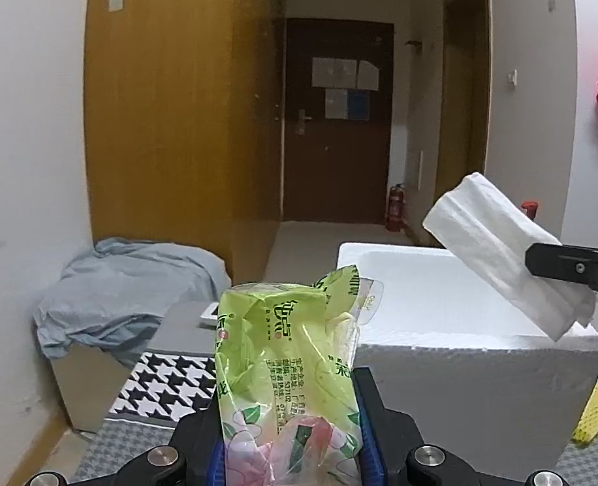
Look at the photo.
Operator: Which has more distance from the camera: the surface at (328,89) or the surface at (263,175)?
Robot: I think the surface at (328,89).
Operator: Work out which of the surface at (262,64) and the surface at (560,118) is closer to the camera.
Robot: I'd say the surface at (560,118).
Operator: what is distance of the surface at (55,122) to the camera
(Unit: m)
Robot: Looks like 1.16 m.
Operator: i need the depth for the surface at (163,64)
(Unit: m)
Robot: 1.29 m, roughly.
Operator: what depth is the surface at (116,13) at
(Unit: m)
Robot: Around 1.23 m.
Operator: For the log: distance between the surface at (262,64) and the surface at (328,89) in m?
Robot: ~1.67 m
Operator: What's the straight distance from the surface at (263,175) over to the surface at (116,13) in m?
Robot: roughly 1.41 m
